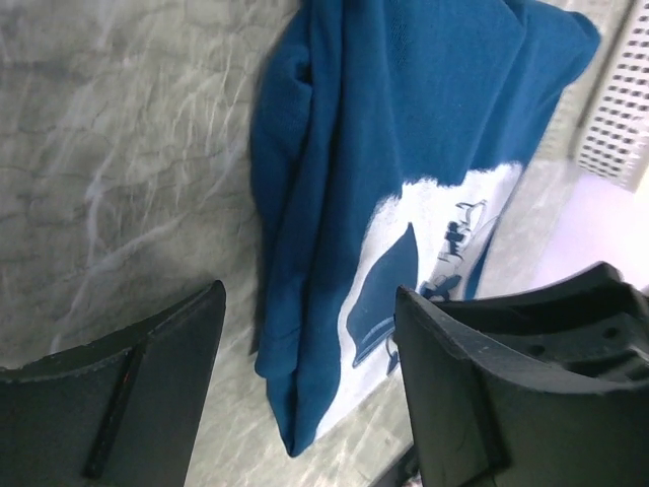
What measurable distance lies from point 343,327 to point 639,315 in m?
0.144

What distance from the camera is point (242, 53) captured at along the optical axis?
4.68 inches

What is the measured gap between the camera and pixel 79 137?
9.7 cm

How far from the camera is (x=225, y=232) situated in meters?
0.143

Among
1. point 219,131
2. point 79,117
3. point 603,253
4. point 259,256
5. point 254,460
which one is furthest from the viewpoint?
point 603,253

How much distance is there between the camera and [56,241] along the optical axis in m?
0.103

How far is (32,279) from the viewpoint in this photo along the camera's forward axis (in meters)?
0.102

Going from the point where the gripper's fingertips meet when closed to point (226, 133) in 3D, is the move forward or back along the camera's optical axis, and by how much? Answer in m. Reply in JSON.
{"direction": "back", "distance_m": 0.023}

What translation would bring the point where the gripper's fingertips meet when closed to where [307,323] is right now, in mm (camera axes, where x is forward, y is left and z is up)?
(15, 0, -14)

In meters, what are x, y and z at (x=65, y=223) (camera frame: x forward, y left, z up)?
(0.102, 0.067, 0.006)

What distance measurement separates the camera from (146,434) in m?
0.087

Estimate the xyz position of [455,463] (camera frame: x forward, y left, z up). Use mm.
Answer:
(79, -27, -43)

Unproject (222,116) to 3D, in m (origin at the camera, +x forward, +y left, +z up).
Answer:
(0.123, 0.031, 0.040)

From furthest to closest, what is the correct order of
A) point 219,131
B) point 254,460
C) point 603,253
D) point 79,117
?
1. point 603,253
2. point 254,460
3. point 219,131
4. point 79,117

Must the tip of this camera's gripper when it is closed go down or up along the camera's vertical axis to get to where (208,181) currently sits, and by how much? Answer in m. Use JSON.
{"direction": "up", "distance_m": 0.039}

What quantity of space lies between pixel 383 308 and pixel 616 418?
16.7 centimetres

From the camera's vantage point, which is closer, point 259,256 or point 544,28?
point 259,256

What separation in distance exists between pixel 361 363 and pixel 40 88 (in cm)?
17.4

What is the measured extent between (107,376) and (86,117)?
63mm

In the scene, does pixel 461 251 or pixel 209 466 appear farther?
pixel 461 251

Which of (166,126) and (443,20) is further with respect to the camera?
(443,20)

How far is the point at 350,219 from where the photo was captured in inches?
5.64

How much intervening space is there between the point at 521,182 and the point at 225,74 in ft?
1.174

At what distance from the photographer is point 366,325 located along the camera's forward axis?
199mm

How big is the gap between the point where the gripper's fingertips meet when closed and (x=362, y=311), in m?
0.050

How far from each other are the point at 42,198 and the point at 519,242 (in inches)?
20.30

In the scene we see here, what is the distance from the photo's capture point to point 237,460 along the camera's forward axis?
0.216 m
